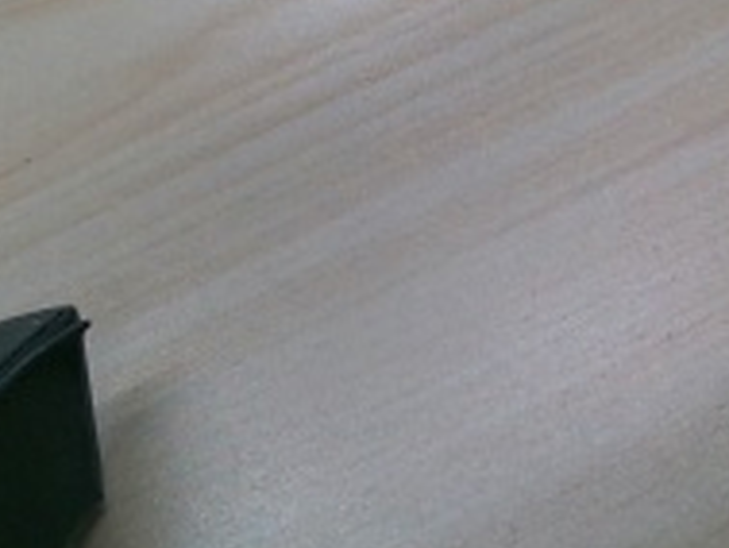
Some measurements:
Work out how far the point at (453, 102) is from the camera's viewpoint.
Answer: Around 12.5 centimeters.
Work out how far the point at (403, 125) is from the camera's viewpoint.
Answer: Around 12.3 centimeters.
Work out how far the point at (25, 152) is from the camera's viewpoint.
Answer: Around 12.5 centimeters.
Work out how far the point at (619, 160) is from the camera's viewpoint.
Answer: Around 11.8 centimeters.
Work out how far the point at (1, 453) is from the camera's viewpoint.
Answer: Around 7.4 centimeters.
